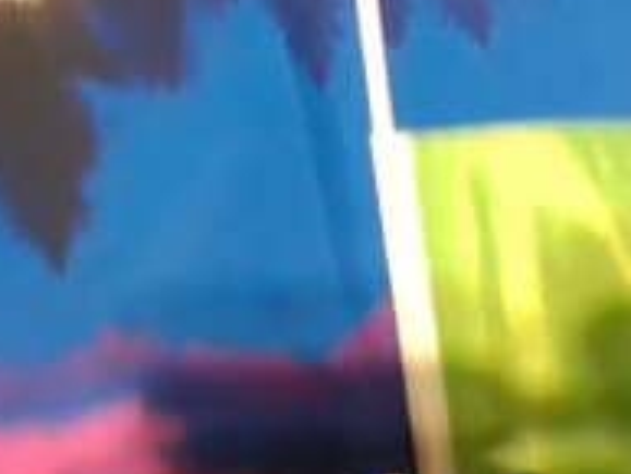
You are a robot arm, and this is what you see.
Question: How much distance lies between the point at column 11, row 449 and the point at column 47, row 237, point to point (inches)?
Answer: 2.3 in

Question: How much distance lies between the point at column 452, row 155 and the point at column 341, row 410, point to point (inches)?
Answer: 3.1 in

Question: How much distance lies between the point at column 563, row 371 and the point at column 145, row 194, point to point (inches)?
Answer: 5.1 in

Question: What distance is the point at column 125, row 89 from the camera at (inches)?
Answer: 16.0 in

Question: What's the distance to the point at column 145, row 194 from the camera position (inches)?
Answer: 16.0 in

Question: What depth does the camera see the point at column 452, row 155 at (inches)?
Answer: 16.6 in

